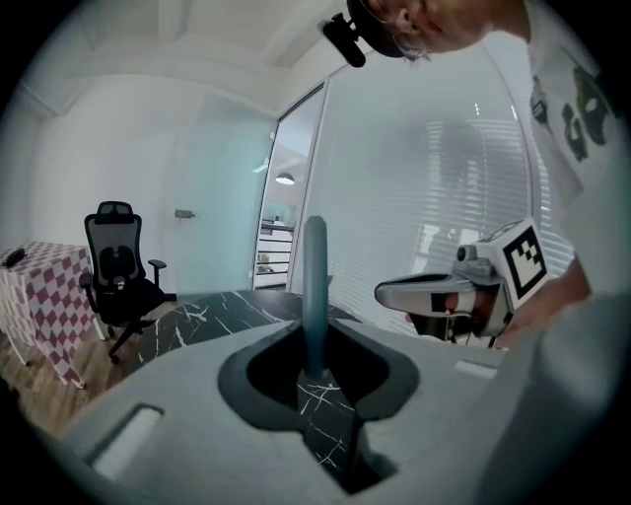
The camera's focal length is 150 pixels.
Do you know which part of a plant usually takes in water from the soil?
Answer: The roots.
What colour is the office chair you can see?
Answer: Black.
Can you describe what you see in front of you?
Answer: A person in a white top leans over a dark marble-patterned table holding a gripper device with a black-and-white marker, in a bright room with frosted glass panels, an office chair and a table with a checked cloth.
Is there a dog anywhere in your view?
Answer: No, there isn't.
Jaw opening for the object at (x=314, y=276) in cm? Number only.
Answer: 1.6
